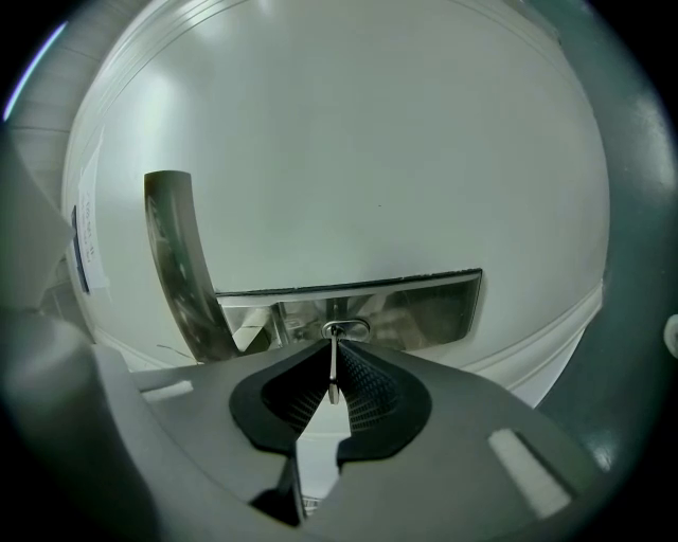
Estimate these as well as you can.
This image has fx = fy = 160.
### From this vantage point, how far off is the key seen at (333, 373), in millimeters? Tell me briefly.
The camera is 96 mm from the key seen at (333, 373).

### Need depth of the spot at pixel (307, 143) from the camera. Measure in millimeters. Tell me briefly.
It's about 91 mm away.

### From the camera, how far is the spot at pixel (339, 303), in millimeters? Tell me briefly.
Around 129 mm.

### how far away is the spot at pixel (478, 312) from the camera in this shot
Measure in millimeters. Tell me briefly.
Approximately 130 mm.

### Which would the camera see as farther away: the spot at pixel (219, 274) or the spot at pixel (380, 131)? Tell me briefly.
the spot at pixel (219, 274)

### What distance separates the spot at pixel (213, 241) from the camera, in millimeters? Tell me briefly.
It's about 109 mm away.

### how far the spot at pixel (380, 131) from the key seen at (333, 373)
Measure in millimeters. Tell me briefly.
Somewhere around 168 mm.

